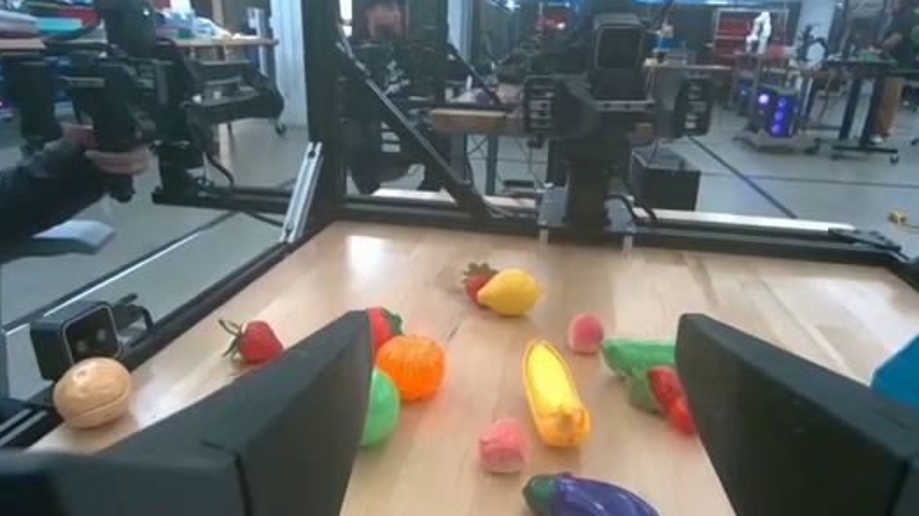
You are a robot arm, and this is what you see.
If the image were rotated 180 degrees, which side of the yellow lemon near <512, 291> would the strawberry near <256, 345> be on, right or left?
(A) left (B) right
B
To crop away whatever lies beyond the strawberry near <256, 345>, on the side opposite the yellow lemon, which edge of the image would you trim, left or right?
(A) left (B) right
A
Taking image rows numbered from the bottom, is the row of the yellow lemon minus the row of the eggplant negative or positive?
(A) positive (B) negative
A
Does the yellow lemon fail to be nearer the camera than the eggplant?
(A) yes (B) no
A
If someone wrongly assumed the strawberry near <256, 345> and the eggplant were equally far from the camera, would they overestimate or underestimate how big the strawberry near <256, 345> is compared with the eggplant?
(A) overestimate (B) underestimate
B
